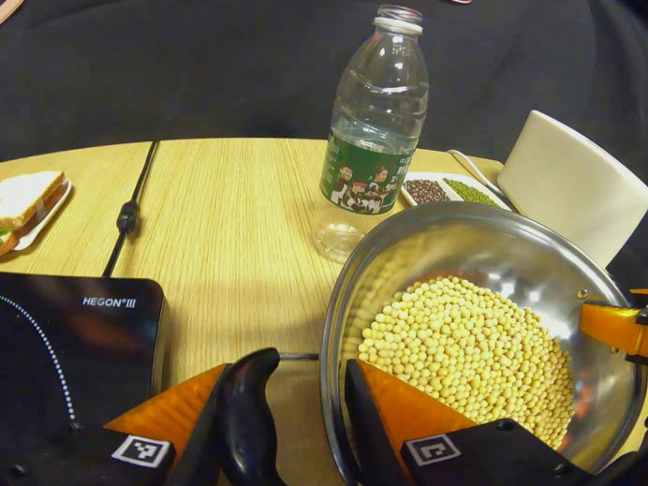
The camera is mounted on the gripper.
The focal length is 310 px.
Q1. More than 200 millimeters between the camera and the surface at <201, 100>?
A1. yes

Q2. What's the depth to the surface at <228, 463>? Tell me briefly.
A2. The surface at <228, 463> is at a depth of 73 millimeters.

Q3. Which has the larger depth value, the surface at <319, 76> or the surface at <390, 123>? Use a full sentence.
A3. In terms of distance to the camera, between the surface at <319, 76> and the surface at <390, 123> the larger belongs to the surface at <319, 76>.

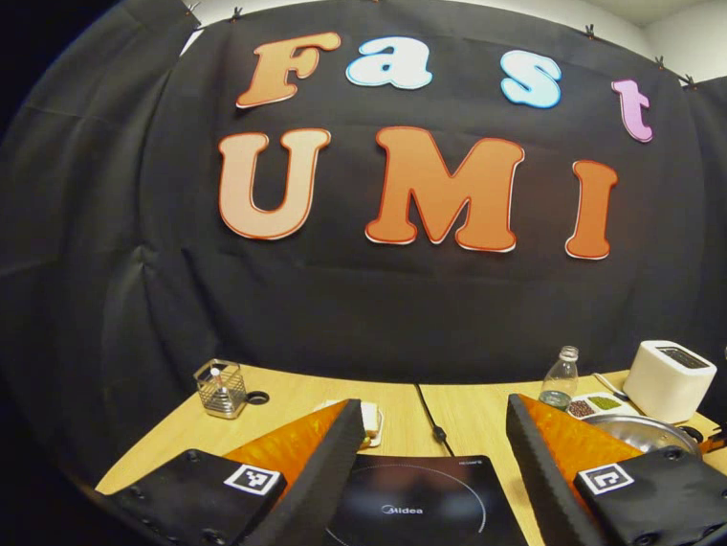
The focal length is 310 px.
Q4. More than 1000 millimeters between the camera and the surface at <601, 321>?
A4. no

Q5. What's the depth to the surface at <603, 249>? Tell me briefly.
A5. The surface at <603, 249> is at a depth of 590 millimeters.

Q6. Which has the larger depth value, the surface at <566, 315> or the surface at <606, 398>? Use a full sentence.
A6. In terms of distance to the camera, between the surface at <566, 315> and the surface at <606, 398> the larger belongs to the surface at <566, 315>.

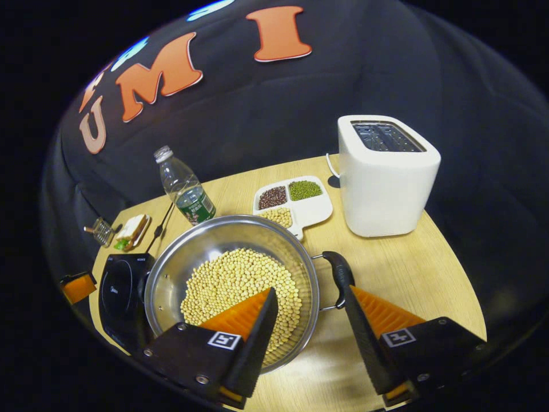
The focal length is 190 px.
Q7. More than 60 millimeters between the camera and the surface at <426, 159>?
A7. yes

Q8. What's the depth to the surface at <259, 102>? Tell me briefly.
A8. The surface at <259, 102> is at a depth of 475 millimeters.

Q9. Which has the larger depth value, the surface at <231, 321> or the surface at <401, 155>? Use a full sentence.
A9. In terms of distance to the camera, between the surface at <231, 321> and the surface at <401, 155> the larger belongs to the surface at <401, 155>.

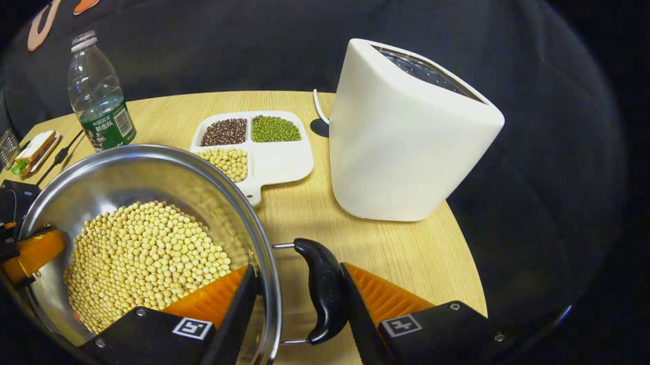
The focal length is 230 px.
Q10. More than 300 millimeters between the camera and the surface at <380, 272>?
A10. no

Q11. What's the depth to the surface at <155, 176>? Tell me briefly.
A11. The surface at <155, 176> is at a depth of 157 millimeters.

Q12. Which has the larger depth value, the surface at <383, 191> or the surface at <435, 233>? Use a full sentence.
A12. In terms of distance to the camera, between the surface at <383, 191> and the surface at <435, 233> the larger belongs to the surface at <435, 233>.

